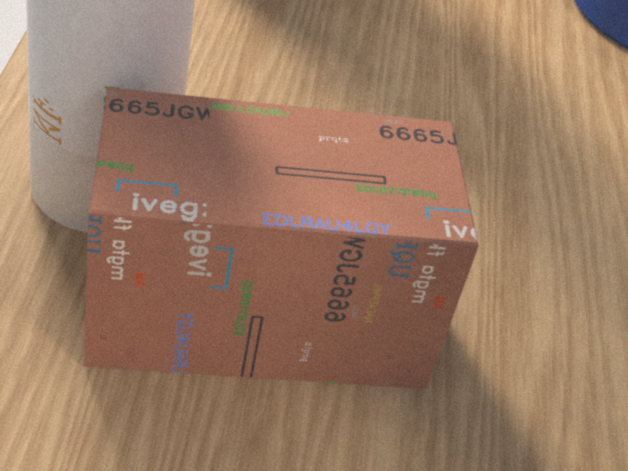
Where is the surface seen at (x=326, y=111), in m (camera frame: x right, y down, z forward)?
(0.004, -0.045, 0.401)

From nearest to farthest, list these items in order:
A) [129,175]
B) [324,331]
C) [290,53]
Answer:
[129,175]
[324,331]
[290,53]

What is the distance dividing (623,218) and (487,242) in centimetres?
7.2

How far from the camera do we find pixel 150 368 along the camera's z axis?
0.399 metres

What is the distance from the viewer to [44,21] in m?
0.387

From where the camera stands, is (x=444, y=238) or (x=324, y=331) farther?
(x=324, y=331)

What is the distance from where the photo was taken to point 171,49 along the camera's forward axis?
39.9 cm

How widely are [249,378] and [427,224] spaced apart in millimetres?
92

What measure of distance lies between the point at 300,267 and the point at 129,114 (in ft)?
0.262

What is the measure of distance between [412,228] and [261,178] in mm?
53

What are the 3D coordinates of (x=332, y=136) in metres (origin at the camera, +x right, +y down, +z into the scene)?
(0.006, -0.035, 0.391)

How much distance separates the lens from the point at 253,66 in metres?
0.546

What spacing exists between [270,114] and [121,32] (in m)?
0.059

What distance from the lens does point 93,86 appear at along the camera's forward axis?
0.396m

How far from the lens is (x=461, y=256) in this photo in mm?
366

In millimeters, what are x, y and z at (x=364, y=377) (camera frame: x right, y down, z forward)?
(19, 52, 408)

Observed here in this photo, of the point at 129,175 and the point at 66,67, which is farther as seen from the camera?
the point at 66,67

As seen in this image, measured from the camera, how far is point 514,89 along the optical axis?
0.568 metres

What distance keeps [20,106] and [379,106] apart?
0.550 feet

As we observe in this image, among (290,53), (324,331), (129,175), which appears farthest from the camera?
(290,53)

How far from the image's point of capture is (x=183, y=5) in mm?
391

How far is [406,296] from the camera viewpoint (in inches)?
14.89

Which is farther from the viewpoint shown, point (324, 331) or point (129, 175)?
point (324, 331)
